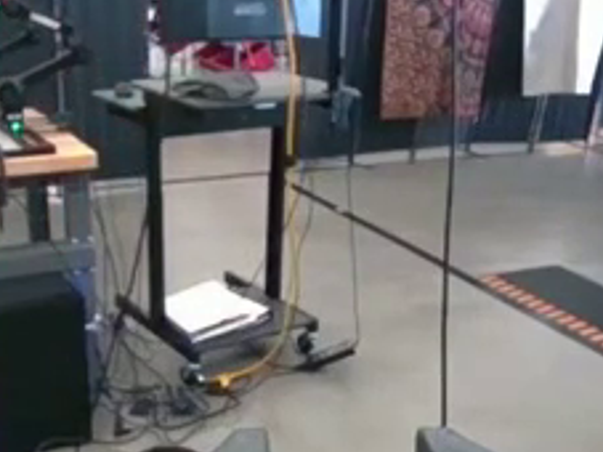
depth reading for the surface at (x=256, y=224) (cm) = 434
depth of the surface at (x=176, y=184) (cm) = 497
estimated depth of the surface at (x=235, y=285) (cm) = 332
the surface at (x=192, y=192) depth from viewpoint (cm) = 486
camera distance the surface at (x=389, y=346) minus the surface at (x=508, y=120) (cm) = -303
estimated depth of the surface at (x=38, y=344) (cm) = 238
